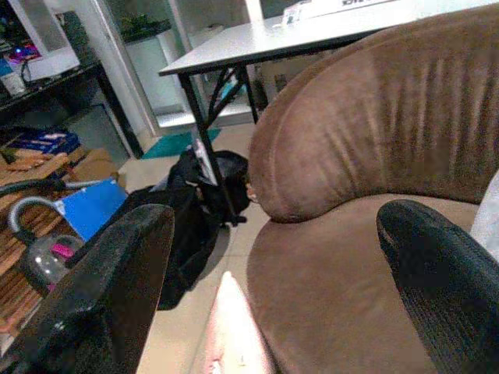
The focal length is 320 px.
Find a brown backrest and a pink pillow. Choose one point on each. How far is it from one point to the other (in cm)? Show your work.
Brown backrest: at (394, 114), depth ≈ 71.0 cm
Pink pillow: at (236, 347), depth ≈ 57.6 cm
Offset in the image plane ≈ 56.9 cm
Depth offset = 71.0 - 57.6 = 13.4 cm
Total distance = sqrt(offset in the image plane^2 + depth offset^2) = sqrt(56.9^2 + 13.4^2) = 58.5 cm
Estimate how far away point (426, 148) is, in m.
0.695
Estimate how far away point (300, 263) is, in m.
0.649
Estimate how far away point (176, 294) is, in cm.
112.6
